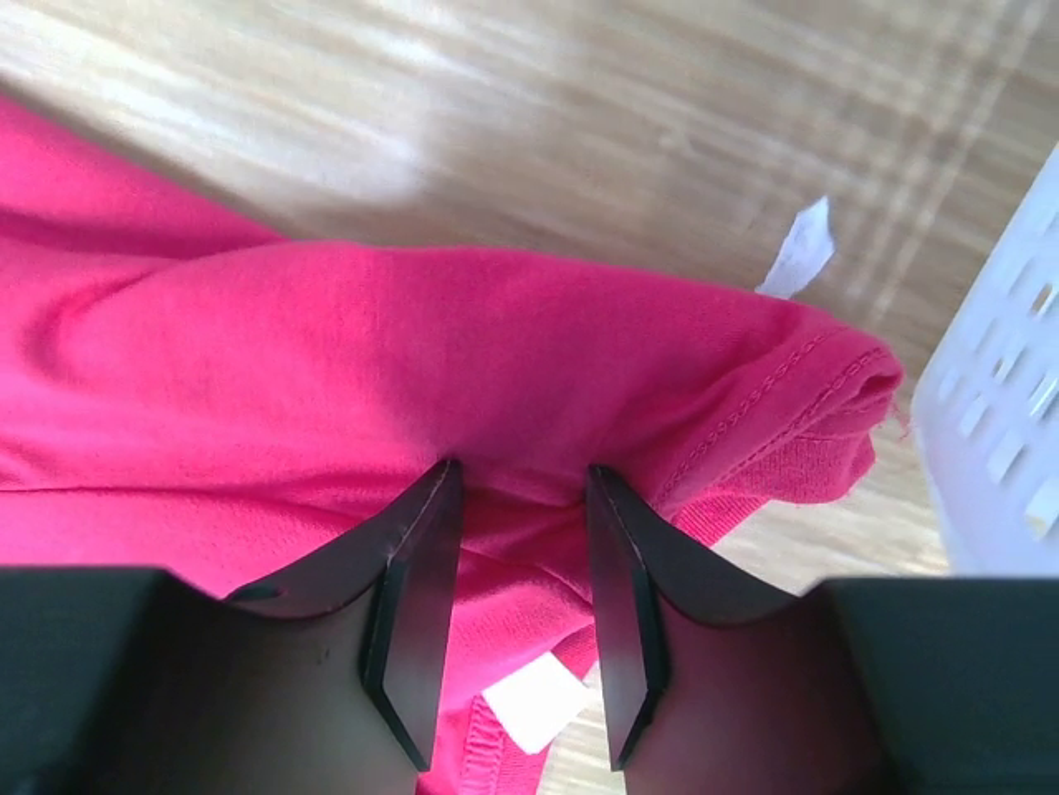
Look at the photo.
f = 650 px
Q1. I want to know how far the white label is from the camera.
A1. Roughly 169 mm.

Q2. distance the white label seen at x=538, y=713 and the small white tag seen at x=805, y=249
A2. Roughly 130 mm.

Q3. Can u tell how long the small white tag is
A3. Roughly 19 mm.

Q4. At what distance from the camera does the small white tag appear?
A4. Roughly 127 mm.

